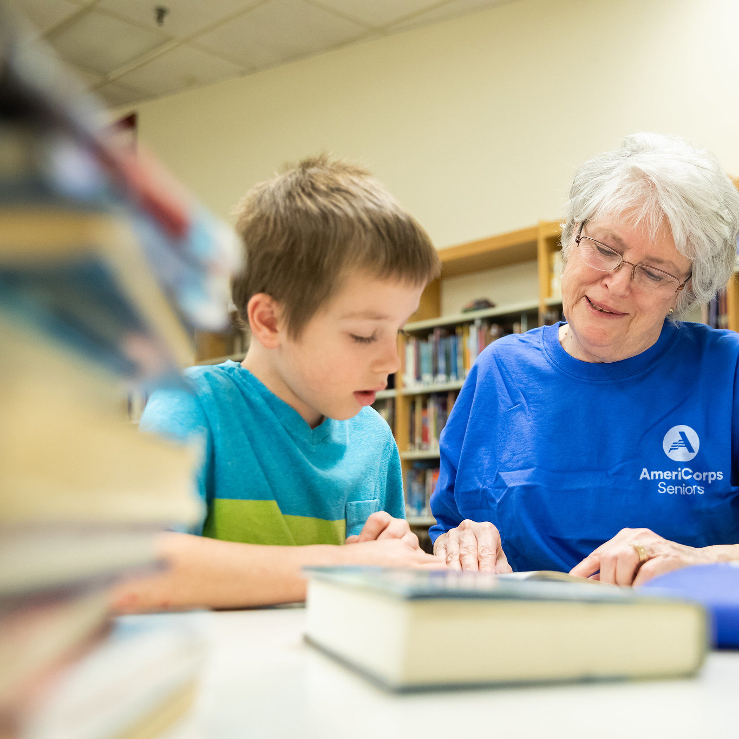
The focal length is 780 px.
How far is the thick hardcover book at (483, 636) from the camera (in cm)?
42.2
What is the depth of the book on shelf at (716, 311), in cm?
354.5
